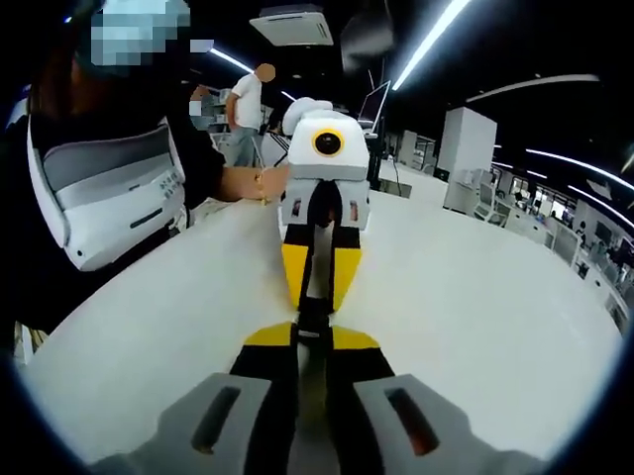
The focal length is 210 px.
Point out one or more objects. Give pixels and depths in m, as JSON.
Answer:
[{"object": "buckle", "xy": [314, 319], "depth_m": 0.144}]

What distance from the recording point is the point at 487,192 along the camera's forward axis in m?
2.365

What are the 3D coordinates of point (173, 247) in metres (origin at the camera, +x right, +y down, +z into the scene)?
(-0.168, 0.013, 0.206)

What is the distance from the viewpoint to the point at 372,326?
0.153 m

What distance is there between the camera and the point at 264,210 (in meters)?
0.345

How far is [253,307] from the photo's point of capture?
0.511 ft

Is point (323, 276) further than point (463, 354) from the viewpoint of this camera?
Yes

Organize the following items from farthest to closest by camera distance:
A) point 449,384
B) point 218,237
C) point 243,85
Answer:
point 243,85 > point 218,237 > point 449,384

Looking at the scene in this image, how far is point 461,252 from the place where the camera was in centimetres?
29.5

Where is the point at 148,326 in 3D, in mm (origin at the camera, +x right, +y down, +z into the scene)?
(-126, 67, 108)

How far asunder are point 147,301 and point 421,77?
489.3 centimetres

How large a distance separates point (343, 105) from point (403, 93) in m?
1.629

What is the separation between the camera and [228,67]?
10.084 ft

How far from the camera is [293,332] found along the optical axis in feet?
0.344

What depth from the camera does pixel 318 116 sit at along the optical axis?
171 mm

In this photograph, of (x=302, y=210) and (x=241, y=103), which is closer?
(x=302, y=210)

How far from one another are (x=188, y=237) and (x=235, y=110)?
1931 millimetres

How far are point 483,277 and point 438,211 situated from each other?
1.120 ft
